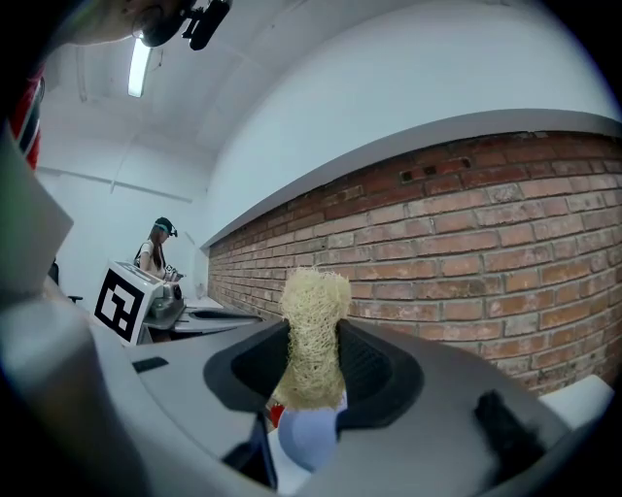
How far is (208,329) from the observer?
0.120 metres

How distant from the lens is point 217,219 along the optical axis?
1198 millimetres

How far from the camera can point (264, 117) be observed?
0.925m

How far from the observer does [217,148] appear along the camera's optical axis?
1934 millimetres

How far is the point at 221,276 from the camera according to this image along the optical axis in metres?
1.375

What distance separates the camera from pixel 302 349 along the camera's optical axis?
0.300ft

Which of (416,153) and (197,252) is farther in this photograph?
(197,252)

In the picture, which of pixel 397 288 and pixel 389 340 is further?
pixel 397 288

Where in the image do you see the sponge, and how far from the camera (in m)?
[313, 330], 0.089 m

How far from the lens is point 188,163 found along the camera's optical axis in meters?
1.694

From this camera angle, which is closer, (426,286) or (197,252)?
(426,286)

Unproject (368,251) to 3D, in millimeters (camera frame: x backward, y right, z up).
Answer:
(-460, 182, -12)

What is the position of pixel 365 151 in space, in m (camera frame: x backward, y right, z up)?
(-0.383, 0.159, 0.291)

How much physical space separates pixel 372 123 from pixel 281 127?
59.9cm

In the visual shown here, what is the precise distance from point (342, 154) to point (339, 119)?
183 millimetres

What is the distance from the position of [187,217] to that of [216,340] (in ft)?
7.977

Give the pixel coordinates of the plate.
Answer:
[309, 439]

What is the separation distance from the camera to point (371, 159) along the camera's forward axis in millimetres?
415

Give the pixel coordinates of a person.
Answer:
(155, 250)

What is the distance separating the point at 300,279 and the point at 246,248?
3.464ft
